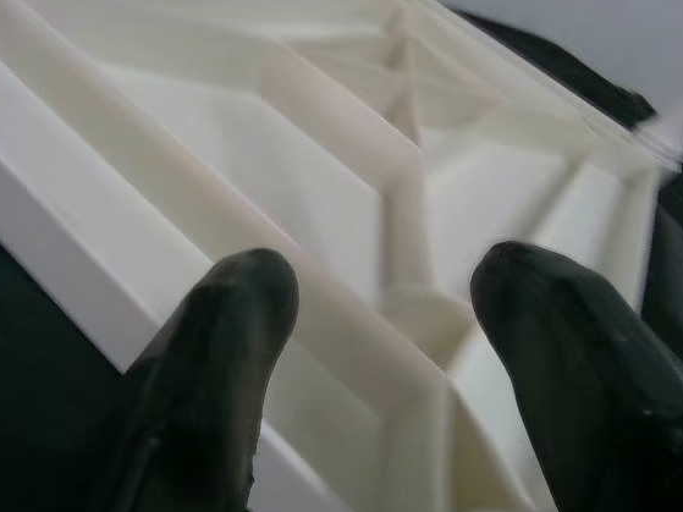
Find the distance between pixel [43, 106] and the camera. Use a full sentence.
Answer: The range from the camera to pixel [43, 106] is 6.6 inches.
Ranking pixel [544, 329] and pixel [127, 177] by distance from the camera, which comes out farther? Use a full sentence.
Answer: Seen from the camera, of pixel [544, 329] and pixel [127, 177] the further one is pixel [127, 177].
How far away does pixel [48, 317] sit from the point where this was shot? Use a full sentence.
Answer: The distance between the lens and pixel [48, 317] is 5.4 inches.
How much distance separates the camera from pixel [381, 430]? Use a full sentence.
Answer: The camera is separated from pixel [381, 430] by 5.3 inches.
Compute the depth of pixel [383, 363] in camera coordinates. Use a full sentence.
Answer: Judging by eye, pixel [383, 363] is 5.5 inches from the camera.
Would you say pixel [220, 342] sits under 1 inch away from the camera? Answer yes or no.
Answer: No.
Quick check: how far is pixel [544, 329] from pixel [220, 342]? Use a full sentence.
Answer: The distance from pixel [544, 329] to pixel [220, 342] is 1.9 inches.
